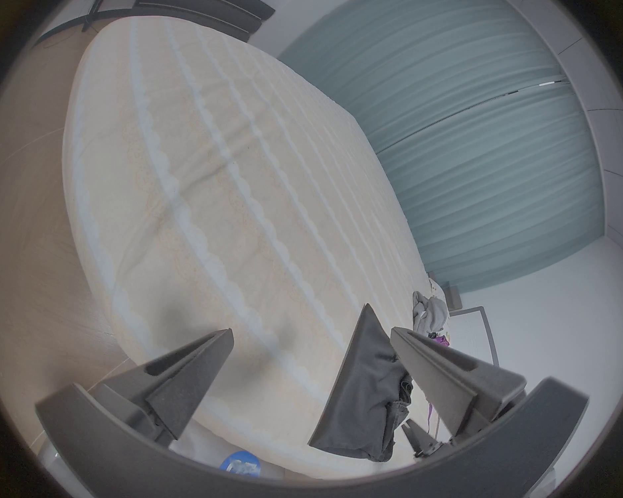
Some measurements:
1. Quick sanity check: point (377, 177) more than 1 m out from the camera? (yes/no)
No.
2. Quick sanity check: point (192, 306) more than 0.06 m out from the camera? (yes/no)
Yes.
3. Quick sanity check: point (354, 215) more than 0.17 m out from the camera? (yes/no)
Yes.
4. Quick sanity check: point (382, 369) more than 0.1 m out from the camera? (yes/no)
Yes.
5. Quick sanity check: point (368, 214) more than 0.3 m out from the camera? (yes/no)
Yes.
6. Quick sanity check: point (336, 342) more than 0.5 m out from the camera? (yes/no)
No.
